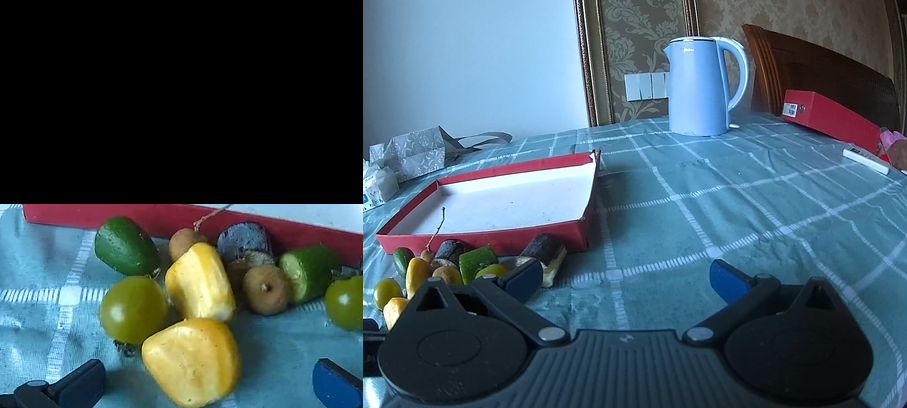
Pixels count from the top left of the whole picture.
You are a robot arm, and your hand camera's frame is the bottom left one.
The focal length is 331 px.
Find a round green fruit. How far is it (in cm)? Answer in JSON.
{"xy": [134, 310], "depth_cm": 15.3}
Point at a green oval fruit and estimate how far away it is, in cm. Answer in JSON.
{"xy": [126, 245], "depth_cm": 19.4}
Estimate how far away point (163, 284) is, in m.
0.203
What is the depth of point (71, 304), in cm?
18.1
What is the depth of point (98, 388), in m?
0.128
